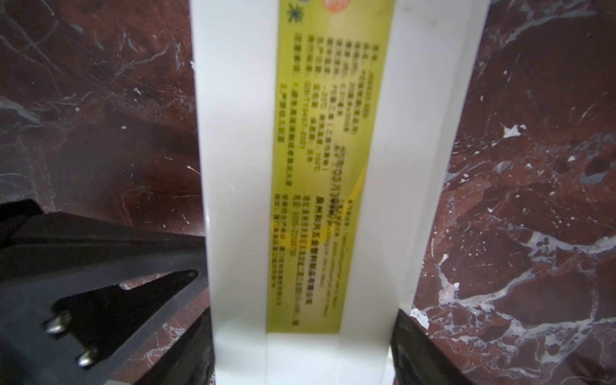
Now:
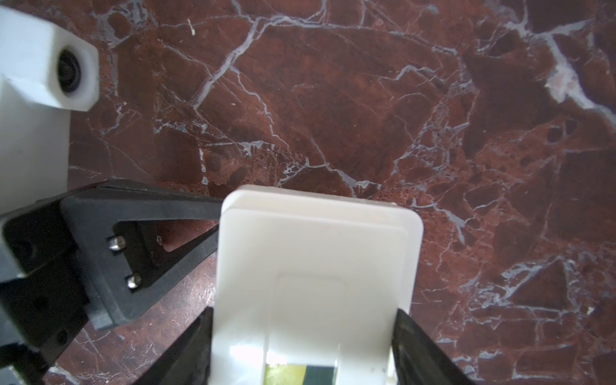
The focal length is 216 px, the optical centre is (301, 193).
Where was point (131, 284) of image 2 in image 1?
moved
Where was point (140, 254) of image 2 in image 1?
moved
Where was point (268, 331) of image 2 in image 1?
moved
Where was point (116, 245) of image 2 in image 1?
moved
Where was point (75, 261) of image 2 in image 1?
moved
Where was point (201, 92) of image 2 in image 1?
out of view
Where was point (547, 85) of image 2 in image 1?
out of view
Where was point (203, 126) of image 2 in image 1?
out of view
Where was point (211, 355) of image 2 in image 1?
moved
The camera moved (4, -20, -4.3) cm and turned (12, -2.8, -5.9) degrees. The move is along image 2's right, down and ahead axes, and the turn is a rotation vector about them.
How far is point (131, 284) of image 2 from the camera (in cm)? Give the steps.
Same point in image 1: it moved, so can't triangulate
Estimated depth ≈ 11.3 cm
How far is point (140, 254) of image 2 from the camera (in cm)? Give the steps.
Same point in image 1: it moved, so can't triangulate
Estimated depth ≈ 12.0 cm
